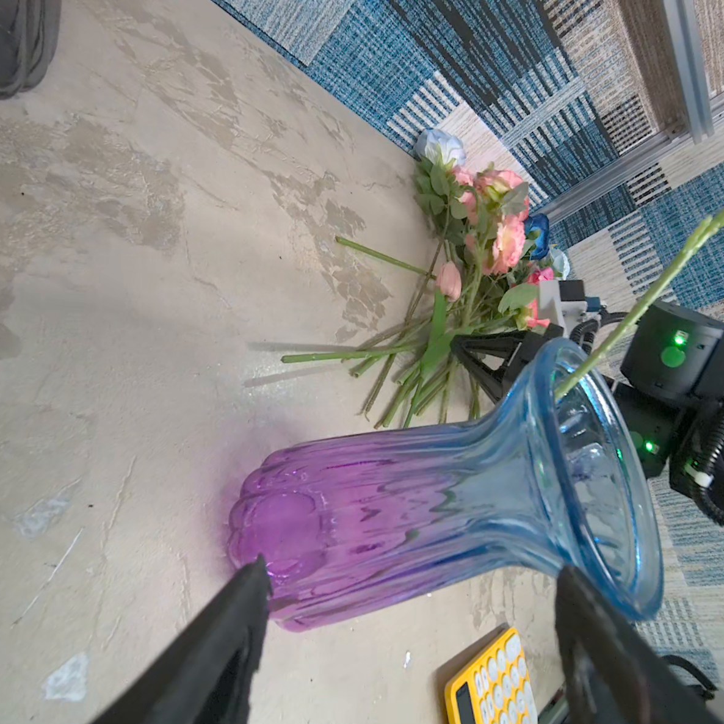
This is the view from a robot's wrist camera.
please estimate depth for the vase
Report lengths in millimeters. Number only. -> 192
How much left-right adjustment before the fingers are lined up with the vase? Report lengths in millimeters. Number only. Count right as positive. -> -15
